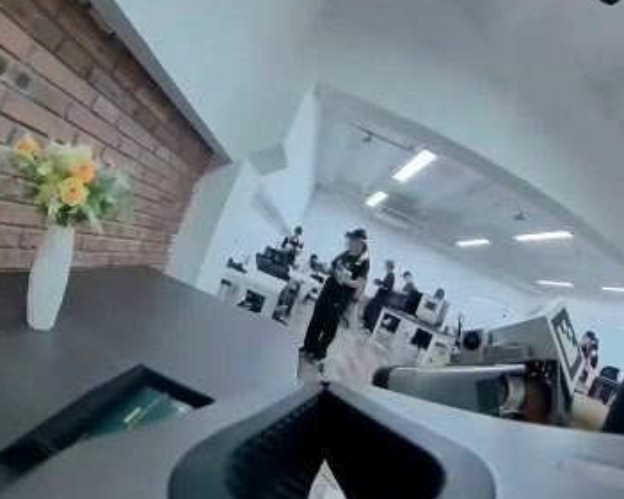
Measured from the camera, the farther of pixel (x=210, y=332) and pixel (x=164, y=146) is pixel (x=164, y=146).
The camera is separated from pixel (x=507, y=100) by 5 ft.
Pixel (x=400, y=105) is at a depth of 5 ft.
